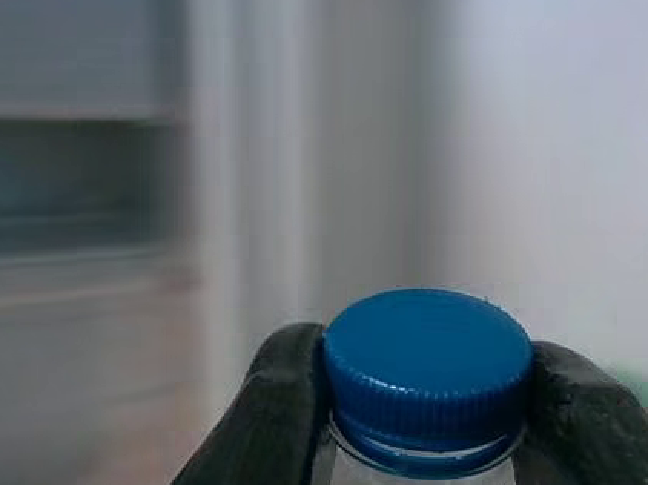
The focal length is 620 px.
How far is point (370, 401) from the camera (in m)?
0.08
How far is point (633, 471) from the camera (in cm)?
6.3
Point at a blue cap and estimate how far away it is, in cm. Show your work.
Position in the image: (427, 366)
Edge pixels: (330, 382), (525, 382)
Apparent span = 525 - 330 = 195 px
Actual span ≈ 2.5 cm
Depth = focal length × actual span / apparent span = 620 × 2.5 / 195 = 7.9 cm
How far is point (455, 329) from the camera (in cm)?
8.7
